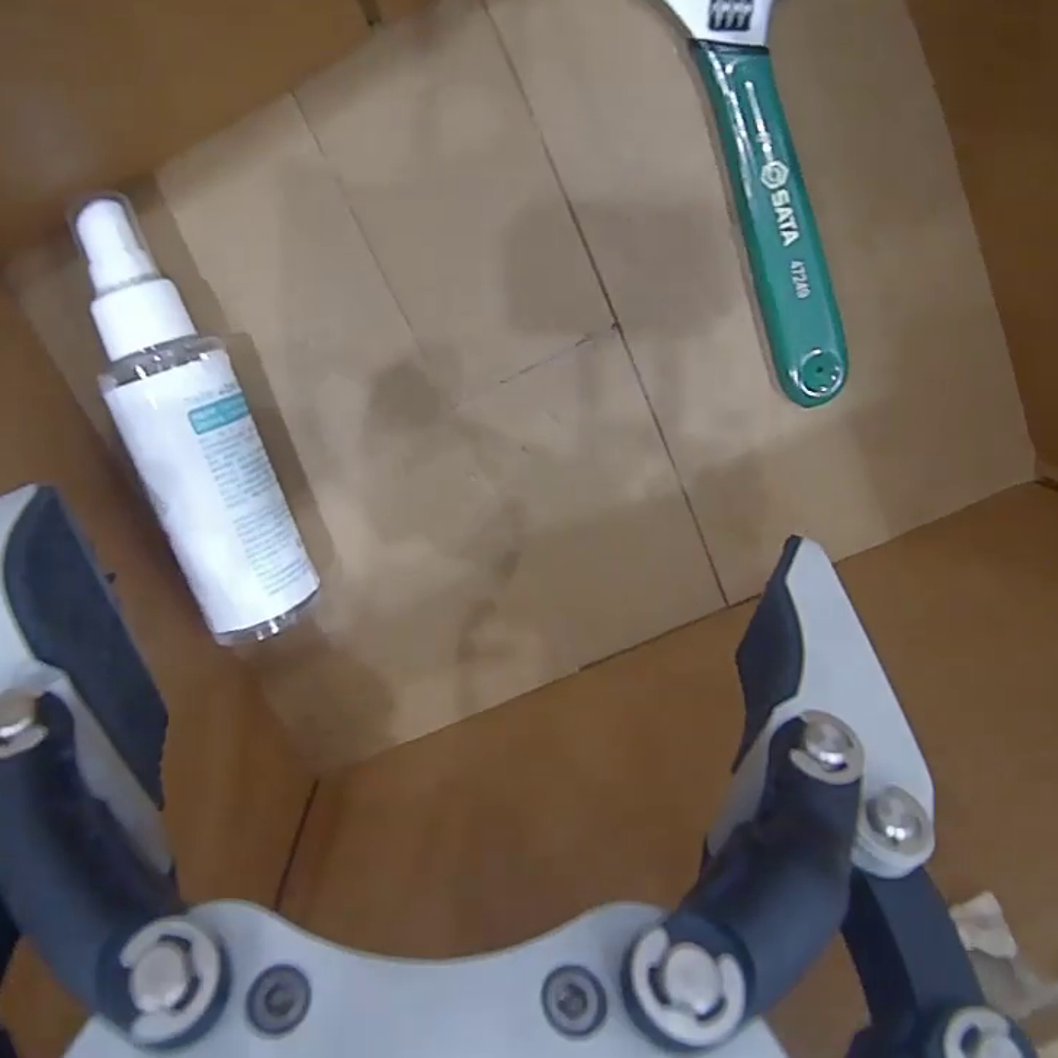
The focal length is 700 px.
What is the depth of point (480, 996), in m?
0.06
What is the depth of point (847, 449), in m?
0.23
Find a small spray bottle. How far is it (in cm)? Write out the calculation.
Pixel: (188, 430)
Endpoints: (92, 199), (274, 636)
Span in pixels = sqrt((274 - 92)^2 + (636 - 199)^2) = 473 px
Real span ≈ 14.3 cm
Distance from the camera = focal length * real span / span in pixels = 700 * 14.3 / 473 = 21.2 cm
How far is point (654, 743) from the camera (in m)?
0.21
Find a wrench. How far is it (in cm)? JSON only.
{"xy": [760, 172], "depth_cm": 20.2}
